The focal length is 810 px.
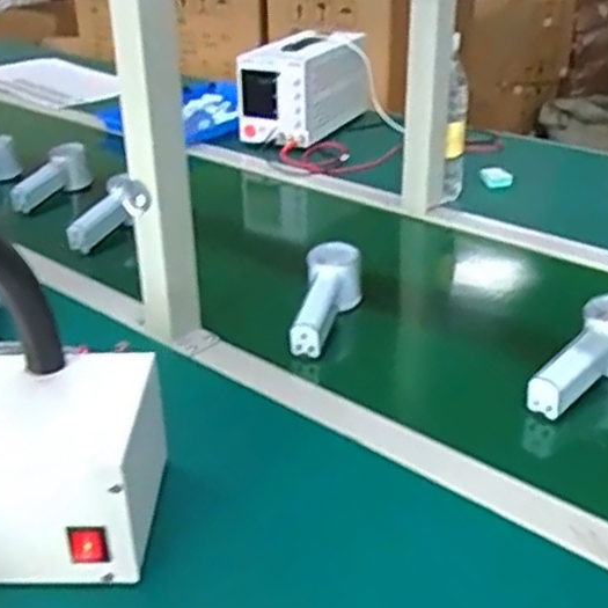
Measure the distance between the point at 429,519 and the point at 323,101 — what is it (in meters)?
0.992

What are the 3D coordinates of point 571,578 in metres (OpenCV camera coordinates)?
(0.175, 0.179, 0.548)

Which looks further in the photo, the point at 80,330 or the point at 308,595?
the point at 80,330

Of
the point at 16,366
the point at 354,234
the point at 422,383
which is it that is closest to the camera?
the point at 16,366

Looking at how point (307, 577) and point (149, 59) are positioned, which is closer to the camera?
point (307, 577)

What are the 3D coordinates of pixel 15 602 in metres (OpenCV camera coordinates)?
(-0.195, 0.202, 0.552)

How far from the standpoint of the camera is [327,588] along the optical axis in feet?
1.816

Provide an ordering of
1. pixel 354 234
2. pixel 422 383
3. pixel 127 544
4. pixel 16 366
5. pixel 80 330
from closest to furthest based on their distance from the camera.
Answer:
pixel 127 544 < pixel 16 366 < pixel 80 330 < pixel 422 383 < pixel 354 234

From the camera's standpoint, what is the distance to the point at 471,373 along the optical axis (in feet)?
4.024

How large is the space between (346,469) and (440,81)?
0.630 m

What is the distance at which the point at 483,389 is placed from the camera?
1230mm

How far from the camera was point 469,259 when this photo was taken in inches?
45.82

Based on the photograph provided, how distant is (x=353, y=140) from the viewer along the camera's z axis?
157.7 cm

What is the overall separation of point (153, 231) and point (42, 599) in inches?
14.29

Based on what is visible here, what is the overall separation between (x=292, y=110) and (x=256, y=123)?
0.318 ft

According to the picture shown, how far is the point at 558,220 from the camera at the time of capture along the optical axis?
1487mm

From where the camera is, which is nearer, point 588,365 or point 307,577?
point 307,577

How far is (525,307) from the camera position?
3.870ft

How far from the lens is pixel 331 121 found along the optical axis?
1.465m

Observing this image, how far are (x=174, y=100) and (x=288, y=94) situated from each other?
2.116 feet

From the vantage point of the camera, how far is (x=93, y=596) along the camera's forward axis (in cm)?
54.8

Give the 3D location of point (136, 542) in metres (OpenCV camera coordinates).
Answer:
(-0.114, 0.162, 0.556)

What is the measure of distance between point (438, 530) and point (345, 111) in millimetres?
1055
